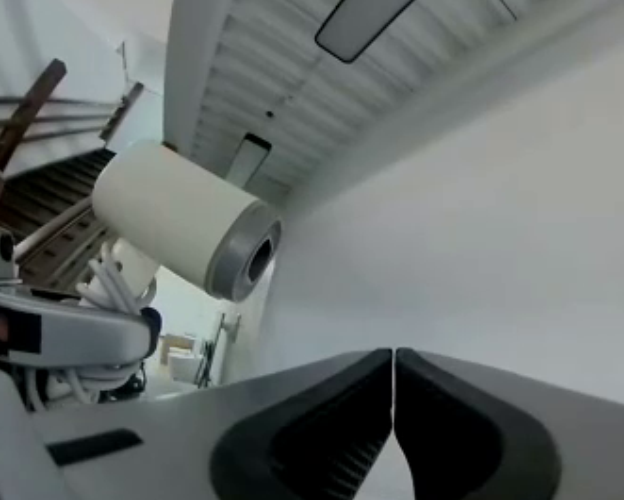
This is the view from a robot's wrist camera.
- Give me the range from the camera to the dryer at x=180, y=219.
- 16.8 centimeters
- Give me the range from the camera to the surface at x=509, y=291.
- 57.5 centimeters
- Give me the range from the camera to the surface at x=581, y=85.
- 47.4 centimeters
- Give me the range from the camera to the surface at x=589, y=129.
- 44.6 centimeters
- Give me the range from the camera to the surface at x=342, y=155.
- 181.5 centimeters
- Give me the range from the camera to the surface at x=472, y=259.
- 70.9 centimeters
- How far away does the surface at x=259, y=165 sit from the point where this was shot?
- 206.5 centimeters
